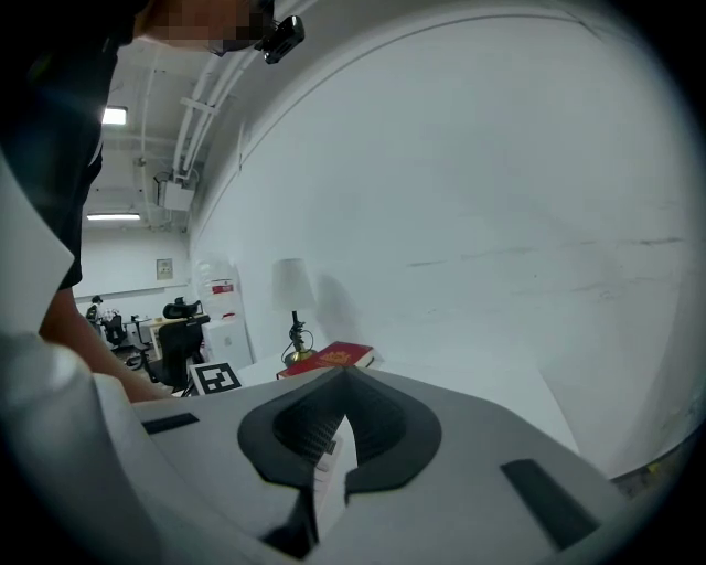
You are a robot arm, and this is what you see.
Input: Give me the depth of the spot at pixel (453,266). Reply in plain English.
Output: From the viewpoint of this photo, the spot at pixel (453,266) is 387 millimeters away.
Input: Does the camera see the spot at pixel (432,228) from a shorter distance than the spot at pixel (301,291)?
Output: Yes.
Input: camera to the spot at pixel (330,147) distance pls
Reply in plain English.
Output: The camera depth at the spot at pixel (330,147) is 585 millimeters.
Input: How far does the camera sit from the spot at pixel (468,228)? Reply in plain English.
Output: By my estimate, the spot at pixel (468,228) is 358 millimeters from the camera.
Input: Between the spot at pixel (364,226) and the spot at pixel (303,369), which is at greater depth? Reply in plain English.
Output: Of the spot at pixel (364,226) and the spot at pixel (303,369), the one sitting further away is the spot at pixel (364,226).
